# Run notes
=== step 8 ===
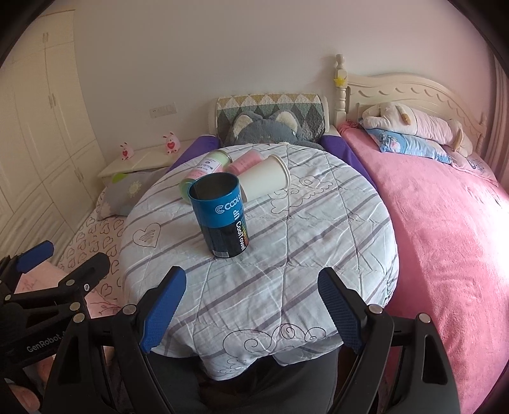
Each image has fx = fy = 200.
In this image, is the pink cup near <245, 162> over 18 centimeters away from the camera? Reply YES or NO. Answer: YES.
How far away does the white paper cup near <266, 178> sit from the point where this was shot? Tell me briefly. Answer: Looks like 35.7 centimeters.
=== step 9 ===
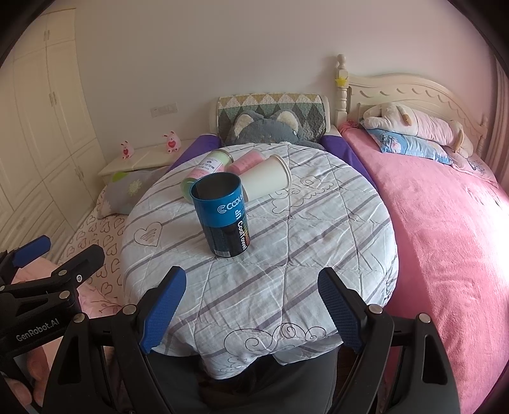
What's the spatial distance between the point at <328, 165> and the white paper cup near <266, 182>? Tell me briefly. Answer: Around 20.9 centimeters, point to point.
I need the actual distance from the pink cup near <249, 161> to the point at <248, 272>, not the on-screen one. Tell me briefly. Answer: Around 23.7 centimeters.
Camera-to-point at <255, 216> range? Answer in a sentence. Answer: I'd say 35.0 centimeters.
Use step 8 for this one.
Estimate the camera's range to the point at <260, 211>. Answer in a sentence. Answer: It's about 35.9 centimeters away.
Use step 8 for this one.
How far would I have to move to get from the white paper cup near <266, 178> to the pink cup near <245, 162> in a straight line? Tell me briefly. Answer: Roughly 7.2 centimeters in a straight line.
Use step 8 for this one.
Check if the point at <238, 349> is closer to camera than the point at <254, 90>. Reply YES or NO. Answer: YES.
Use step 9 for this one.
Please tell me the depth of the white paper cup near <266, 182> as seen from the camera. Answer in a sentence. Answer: I'd estimate 35.9 centimeters.
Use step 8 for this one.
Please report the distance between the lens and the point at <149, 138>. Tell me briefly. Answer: Somewhere near 145.6 centimeters.
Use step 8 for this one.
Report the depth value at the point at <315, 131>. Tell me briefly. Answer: Roughly 104.0 centimeters from the viewpoint.
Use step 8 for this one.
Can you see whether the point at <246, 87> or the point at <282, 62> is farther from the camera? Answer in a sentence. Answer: The point at <246, 87> is more distant.
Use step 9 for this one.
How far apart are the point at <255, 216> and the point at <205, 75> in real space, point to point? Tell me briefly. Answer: Around 128.7 centimeters, point to point.
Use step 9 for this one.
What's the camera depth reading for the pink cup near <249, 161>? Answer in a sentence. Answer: It's 40.1 centimeters away.
